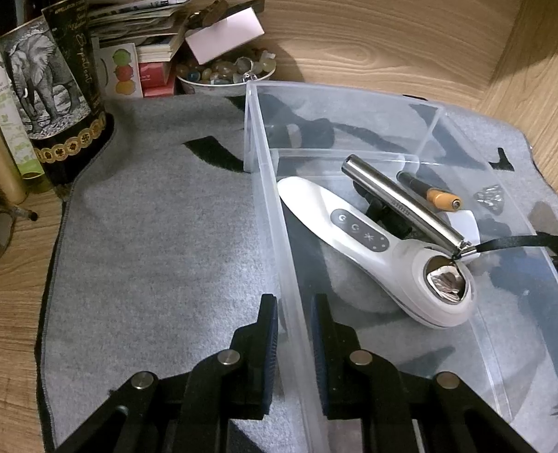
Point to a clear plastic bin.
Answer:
[540,284]

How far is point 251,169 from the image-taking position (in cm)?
20.3

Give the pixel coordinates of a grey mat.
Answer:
(157,238)

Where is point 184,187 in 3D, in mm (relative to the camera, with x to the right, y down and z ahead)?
(-71, -29, 203)

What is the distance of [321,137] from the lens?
208mm

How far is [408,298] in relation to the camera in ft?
0.45

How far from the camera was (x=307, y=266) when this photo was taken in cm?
17.7

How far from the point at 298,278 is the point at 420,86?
39.8cm

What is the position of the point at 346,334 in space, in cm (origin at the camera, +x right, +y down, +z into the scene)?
(2.2, 3.6, 8.8)

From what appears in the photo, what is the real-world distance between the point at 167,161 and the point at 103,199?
6.1cm

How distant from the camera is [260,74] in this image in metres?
0.27

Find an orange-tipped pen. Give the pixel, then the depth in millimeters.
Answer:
(434,194), 166 millimeters

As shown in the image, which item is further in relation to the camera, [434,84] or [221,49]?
[434,84]

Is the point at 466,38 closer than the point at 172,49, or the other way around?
the point at 172,49

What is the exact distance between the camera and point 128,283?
156 millimetres

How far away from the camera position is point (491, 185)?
15.2cm

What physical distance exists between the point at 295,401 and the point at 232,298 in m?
0.07

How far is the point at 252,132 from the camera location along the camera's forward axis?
146 mm

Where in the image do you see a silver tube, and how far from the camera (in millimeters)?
(402, 206), 168 millimeters

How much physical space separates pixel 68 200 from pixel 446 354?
0.28 metres

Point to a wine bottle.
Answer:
[51, 72]

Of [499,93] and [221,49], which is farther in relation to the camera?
[499,93]
